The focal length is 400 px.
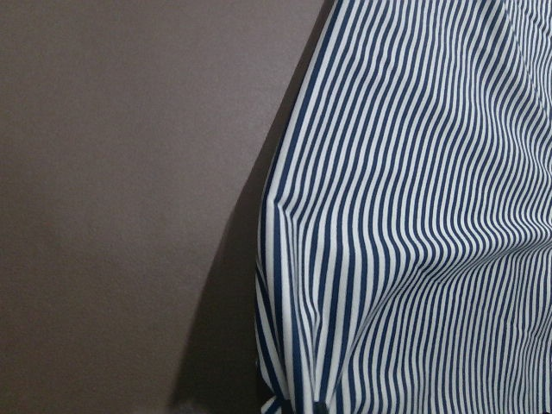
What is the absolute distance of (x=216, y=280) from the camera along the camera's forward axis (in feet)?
0.547

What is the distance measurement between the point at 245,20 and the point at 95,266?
0.129m

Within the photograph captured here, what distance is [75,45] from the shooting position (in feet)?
0.488

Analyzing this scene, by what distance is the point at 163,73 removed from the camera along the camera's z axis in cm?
16.5

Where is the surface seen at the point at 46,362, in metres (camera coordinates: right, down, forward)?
(-0.077, 0.051, 0.133)

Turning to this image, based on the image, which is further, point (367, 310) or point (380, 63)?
point (380, 63)

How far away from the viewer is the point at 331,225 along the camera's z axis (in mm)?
193

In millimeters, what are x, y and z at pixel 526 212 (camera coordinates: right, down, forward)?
(179, 2, 286)

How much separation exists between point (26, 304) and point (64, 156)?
0.170 feet

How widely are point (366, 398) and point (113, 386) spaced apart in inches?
4.54

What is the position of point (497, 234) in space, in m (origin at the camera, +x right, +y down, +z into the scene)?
(0.139, 0.016, 0.252)

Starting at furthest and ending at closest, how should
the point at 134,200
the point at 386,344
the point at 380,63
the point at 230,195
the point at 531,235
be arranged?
the point at 531,235 → the point at 380,63 → the point at 386,344 → the point at 230,195 → the point at 134,200

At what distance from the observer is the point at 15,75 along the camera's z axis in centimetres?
13.7

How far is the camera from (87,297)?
0.465 feet

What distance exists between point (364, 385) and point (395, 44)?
0.187 m

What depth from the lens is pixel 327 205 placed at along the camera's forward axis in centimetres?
19.5

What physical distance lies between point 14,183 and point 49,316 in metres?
0.046

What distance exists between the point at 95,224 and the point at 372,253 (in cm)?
12.4

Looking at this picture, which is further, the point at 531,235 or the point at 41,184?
the point at 531,235

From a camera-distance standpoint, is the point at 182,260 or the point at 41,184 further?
the point at 182,260

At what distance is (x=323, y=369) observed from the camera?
0.175 metres

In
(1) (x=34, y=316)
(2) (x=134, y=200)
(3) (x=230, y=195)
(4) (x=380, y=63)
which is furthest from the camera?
(4) (x=380, y=63)

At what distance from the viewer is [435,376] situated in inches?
8.64
